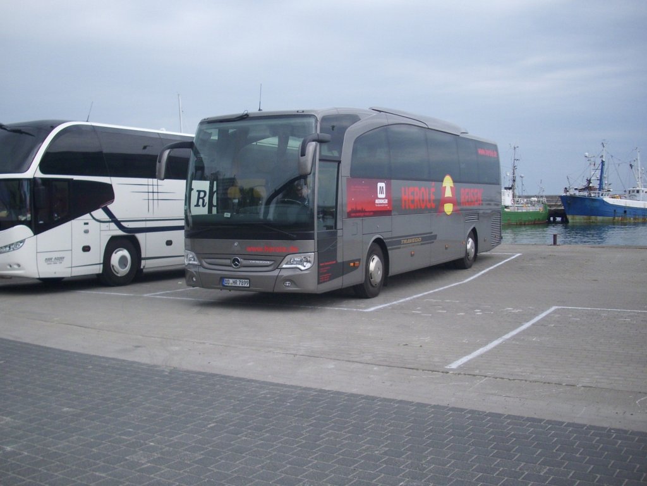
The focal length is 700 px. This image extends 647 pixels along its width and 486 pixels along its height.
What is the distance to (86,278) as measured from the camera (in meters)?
18.6

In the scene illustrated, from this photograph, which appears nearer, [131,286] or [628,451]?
[628,451]

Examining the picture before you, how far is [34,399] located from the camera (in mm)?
6637

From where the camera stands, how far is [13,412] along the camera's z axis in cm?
621

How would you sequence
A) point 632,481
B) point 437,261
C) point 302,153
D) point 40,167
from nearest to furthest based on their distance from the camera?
point 632,481 < point 302,153 < point 40,167 < point 437,261

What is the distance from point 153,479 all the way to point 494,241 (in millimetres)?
19229

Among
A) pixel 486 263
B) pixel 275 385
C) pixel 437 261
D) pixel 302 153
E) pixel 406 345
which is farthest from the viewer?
pixel 486 263

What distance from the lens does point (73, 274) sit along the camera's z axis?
596 inches

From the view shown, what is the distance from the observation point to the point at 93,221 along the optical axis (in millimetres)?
15555

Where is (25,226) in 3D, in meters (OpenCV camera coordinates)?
(-6.07, -0.34, 14.19)

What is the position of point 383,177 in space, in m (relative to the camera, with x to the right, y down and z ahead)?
(1.25, -1.36, 14.47)

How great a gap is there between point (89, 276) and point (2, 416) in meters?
13.6

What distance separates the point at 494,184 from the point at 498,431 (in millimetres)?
17673

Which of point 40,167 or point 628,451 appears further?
point 40,167

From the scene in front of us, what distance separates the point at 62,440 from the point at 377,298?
9.31 metres

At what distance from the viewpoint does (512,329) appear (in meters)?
10.4

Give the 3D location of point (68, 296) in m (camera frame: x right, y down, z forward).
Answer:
(-5.45, 1.14, 14.87)

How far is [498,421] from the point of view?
19.5 ft

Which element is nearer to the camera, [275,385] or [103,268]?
[275,385]

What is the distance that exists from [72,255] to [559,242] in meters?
45.2

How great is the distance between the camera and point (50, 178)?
571 inches

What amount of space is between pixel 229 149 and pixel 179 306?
10.4ft

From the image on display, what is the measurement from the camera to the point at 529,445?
5262 millimetres
